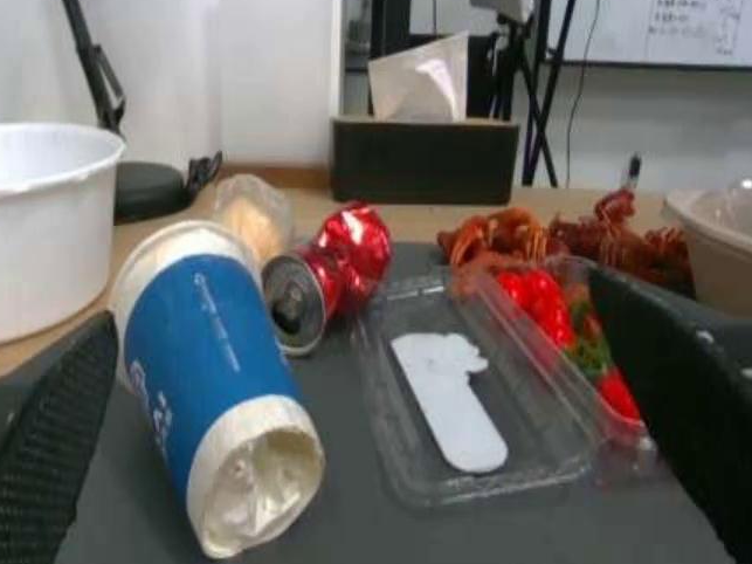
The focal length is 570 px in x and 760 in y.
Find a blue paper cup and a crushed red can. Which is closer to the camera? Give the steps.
Blue paper cup: pixel (204, 363), depth ≈ 24.9 cm
Crushed red can: pixel (328, 279), depth ≈ 37.8 cm
Depths: 24.9 < 37.8
Closer to the camera: blue paper cup
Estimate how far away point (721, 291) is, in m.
0.413
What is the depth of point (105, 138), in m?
0.515
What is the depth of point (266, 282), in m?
0.389
